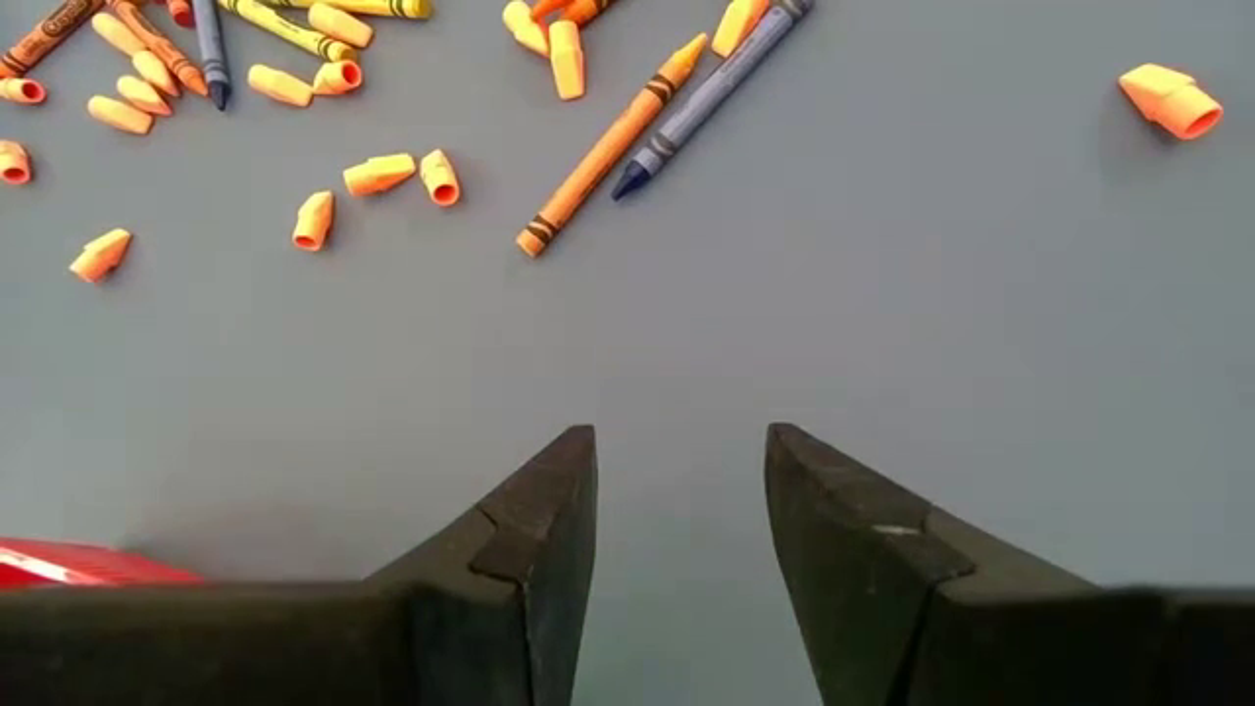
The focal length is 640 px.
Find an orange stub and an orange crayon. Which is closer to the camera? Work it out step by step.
Orange stub: at (1173, 104), depth ≈ 16.5 cm
Orange crayon: at (673, 75), depth ≈ 20.9 cm
Depths: 16.5 < 20.9
Closer to the camera: orange stub
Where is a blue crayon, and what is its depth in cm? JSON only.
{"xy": [648, 163], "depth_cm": 20.4}
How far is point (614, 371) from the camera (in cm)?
20.1
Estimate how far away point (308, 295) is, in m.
0.240
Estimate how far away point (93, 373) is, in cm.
26.4
